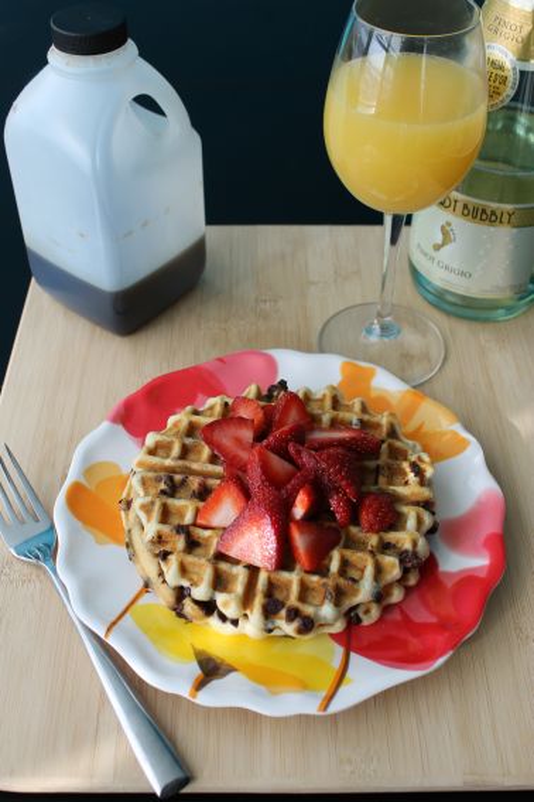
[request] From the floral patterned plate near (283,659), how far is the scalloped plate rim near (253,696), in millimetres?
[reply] Roughly 29mm.
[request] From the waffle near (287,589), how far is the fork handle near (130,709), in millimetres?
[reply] Roughly 101mm.
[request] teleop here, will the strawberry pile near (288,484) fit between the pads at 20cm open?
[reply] Yes.
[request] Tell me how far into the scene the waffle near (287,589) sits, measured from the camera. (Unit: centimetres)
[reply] Roughly 71.0cm.
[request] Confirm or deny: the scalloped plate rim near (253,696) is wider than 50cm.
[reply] No.
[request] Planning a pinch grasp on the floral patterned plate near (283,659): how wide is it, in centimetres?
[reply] Roughly 23.7cm.
